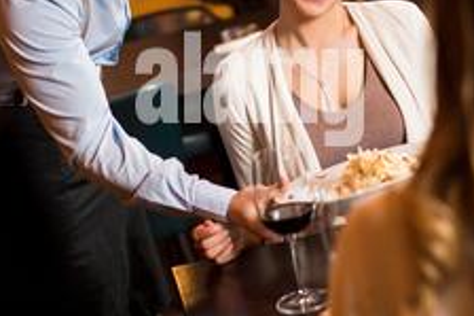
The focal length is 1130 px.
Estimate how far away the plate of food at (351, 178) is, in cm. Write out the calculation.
Endpoints: (281, 200), (419, 154)
Real size ≈ 22.0 cm
Size in pixels = sqrt((419 - 281)^2 + (200 - 154)^2) = 145 px
Depth = focal length * real size / size in pixels = 1130 * 22.0 / 145 = 171.4 cm
